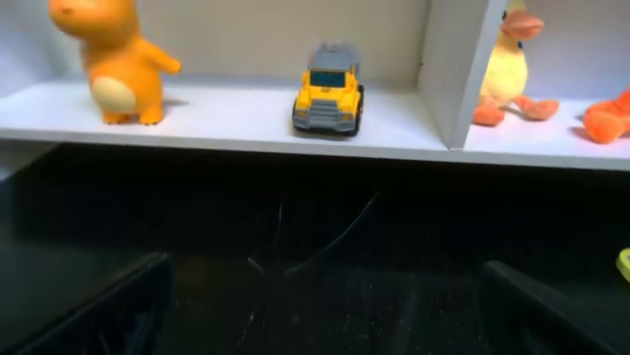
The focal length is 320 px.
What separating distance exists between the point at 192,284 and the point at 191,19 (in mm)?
349

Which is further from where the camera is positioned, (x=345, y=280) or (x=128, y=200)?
(x=128, y=200)

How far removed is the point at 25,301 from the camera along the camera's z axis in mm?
262

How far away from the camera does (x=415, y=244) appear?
0.317 m

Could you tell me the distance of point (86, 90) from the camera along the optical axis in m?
0.426

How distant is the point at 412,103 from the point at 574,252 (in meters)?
0.223

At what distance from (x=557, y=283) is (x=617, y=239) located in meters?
0.108

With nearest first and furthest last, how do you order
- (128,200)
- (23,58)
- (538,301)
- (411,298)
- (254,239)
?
(538,301)
(411,298)
(254,239)
(128,200)
(23,58)

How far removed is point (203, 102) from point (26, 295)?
0.250 m

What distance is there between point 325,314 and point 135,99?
26.6cm

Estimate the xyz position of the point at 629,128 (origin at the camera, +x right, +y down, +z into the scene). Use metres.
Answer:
(0.300, -0.046, 0.295)

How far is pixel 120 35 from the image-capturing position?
0.280 metres

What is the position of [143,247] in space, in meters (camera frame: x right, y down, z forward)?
(-0.163, 0.068, 0.313)

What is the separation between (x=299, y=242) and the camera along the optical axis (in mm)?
318

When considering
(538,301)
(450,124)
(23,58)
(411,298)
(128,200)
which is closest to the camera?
(538,301)

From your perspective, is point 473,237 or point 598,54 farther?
point 598,54

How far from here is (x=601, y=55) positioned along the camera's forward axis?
38.6 centimetres

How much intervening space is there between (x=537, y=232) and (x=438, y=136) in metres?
0.148

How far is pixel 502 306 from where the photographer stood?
0.280 ft

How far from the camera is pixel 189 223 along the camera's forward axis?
341 mm

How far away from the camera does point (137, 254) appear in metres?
0.305

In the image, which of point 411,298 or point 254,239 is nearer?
point 411,298

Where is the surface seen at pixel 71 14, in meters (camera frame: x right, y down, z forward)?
(-0.189, -0.130, 0.252)
